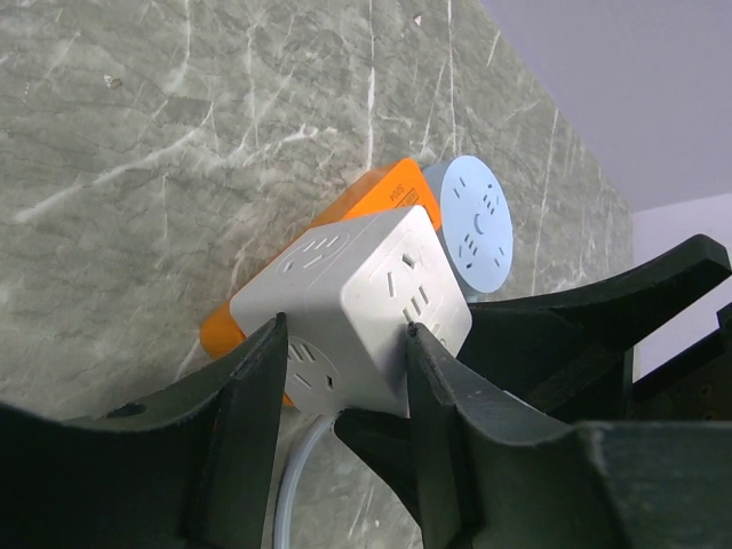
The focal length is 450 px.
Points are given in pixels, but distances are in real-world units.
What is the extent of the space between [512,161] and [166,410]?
433 millimetres

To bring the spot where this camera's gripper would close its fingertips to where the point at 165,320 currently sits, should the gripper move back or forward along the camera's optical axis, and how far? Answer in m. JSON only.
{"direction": "forward", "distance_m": 0.035}

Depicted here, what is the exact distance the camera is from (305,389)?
0.165 m

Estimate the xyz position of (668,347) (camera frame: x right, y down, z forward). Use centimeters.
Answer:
(47.5, 10.9, 69.2)

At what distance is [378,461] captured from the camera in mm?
155

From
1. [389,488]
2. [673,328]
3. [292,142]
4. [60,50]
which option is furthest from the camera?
[673,328]

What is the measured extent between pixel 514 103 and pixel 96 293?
0.432m

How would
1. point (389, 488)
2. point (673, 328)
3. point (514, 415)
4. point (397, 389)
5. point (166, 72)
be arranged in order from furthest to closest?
point (673, 328) → point (389, 488) → point (166, 72) → point (397, 389) → point (514, 415)

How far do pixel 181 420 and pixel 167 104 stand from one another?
17.0 cm

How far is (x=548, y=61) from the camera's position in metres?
0.494

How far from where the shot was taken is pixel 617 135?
1.981ft

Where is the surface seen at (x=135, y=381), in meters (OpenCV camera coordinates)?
(-0.089, 0.040, 0.173)

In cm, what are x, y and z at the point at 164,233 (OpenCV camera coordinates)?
(-8.4, -1.8, 18.7)

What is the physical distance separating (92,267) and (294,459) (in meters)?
0.126

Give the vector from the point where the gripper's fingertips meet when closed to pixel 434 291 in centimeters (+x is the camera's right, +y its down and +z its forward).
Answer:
(3.1, -1.3, 1.5)

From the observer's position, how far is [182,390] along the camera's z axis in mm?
87

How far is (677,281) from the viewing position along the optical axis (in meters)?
0.150

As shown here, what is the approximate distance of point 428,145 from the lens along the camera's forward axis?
338 millimetres

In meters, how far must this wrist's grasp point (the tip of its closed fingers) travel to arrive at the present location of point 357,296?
0.019

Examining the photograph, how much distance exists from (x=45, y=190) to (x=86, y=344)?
2.25 inches

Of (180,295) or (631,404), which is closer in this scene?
(631,404)

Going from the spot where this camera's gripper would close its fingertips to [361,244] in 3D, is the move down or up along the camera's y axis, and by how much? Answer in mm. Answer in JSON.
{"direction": "up", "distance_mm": 29}

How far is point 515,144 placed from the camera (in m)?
0.453

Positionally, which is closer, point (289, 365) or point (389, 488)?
point (289, 365)

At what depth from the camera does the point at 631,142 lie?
0.614 m

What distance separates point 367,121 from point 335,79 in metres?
0.033
